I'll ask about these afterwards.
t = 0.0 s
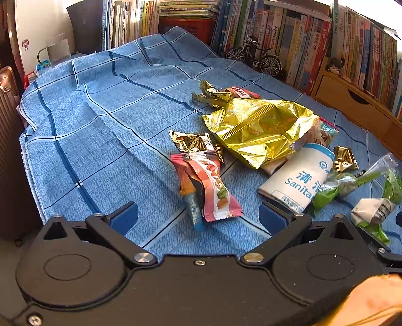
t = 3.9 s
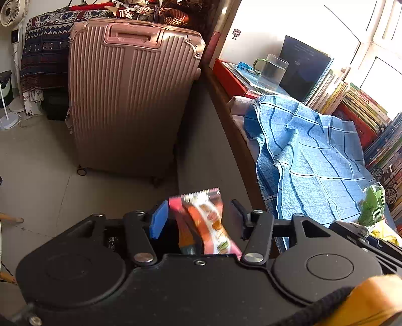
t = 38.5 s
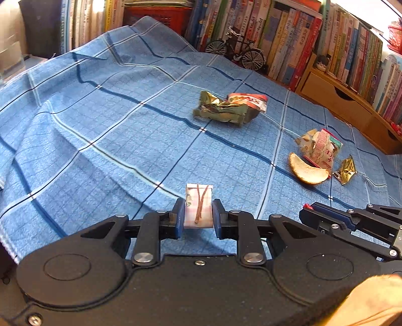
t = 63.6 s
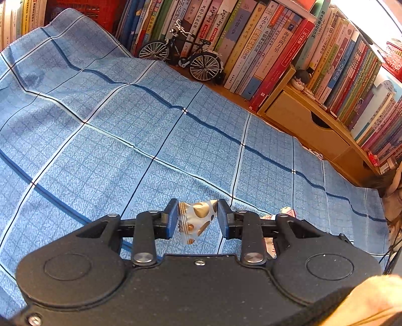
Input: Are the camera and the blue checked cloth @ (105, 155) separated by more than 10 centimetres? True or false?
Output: True.
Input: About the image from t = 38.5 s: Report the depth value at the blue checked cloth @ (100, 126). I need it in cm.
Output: 24
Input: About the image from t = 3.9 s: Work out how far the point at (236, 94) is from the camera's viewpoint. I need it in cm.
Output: 45
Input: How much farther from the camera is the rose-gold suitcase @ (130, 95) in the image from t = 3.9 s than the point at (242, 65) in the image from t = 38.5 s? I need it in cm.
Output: 13
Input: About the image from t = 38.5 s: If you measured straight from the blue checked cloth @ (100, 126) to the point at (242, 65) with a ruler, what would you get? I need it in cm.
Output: 42
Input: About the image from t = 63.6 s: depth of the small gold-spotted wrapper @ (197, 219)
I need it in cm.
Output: 13
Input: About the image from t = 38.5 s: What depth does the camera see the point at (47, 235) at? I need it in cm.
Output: 13
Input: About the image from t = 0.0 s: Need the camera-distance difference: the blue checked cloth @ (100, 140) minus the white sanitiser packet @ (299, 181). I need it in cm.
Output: 5
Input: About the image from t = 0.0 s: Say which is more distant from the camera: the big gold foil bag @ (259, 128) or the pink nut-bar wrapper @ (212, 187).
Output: big gold foil bag
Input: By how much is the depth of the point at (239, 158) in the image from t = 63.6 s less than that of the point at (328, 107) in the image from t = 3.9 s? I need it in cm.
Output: 34
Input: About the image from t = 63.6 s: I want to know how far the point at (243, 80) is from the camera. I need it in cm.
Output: 38
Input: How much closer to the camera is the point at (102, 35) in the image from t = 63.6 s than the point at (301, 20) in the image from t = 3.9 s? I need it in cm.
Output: 22
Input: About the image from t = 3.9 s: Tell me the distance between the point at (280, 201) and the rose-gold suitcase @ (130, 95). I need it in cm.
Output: 60
